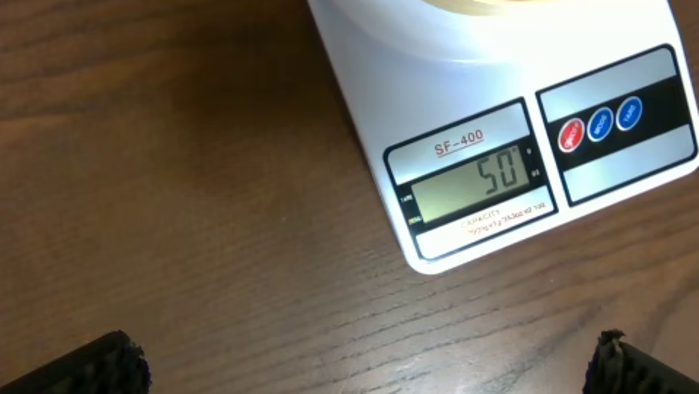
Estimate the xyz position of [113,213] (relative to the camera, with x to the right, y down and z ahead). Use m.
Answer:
(-0.111, 0.008, 0.228)

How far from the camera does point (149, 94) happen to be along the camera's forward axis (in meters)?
0.227

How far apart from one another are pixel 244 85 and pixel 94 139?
0.075 meters

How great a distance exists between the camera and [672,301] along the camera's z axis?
0.756ft

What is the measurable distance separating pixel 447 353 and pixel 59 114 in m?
0.218

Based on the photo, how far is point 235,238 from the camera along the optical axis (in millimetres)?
229

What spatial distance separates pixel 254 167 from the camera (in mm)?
228

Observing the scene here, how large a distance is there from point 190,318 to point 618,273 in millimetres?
211

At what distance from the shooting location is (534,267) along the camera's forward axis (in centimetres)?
23.0

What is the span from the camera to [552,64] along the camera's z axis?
205mm

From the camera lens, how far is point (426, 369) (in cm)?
23.1

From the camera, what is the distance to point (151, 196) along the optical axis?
22.8 centimetres

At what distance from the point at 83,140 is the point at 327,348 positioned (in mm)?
152

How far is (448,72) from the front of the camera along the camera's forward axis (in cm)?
20.4

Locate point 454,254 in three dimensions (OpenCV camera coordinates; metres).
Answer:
(0.048, 0.026, 0.214)

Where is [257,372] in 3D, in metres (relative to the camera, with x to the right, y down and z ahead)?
(-0.044, 0.085, 0.230)

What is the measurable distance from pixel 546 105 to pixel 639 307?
0.115 meters

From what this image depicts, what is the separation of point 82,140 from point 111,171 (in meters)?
0.020
